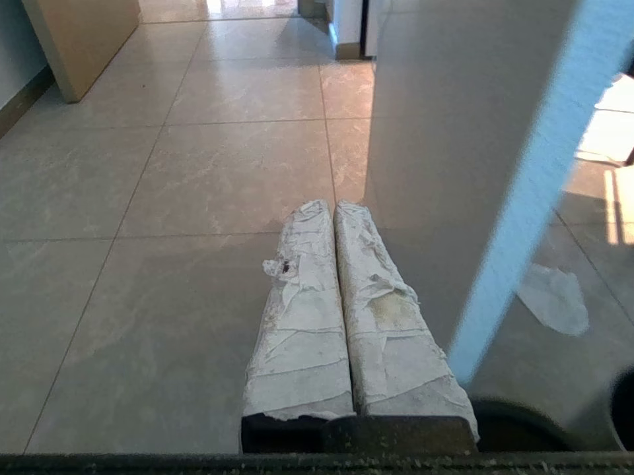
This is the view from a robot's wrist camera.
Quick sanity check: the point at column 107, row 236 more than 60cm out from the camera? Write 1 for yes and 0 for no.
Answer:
1
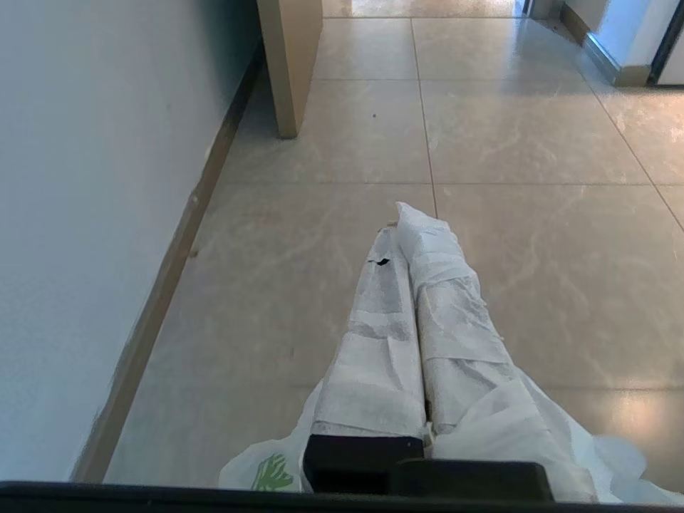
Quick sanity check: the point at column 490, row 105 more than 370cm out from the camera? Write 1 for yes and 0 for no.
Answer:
0
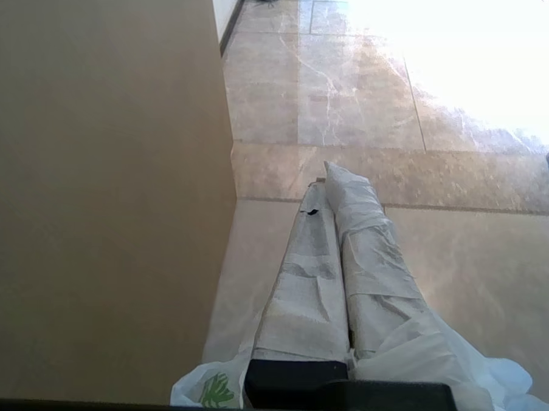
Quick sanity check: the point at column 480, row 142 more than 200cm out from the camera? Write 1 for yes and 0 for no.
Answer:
0
